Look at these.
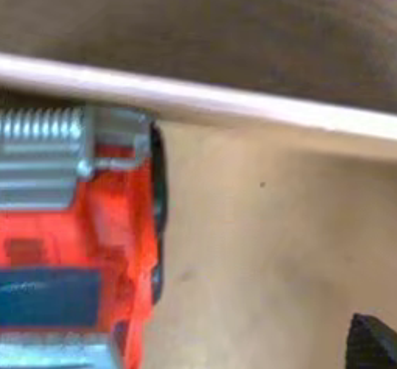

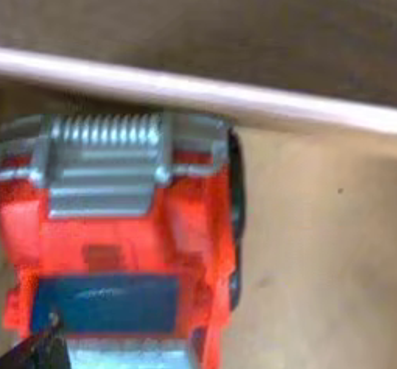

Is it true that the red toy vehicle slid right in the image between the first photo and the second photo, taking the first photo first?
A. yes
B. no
A
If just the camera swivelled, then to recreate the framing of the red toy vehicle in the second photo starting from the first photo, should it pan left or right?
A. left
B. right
A
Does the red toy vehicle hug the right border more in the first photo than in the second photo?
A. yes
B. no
B
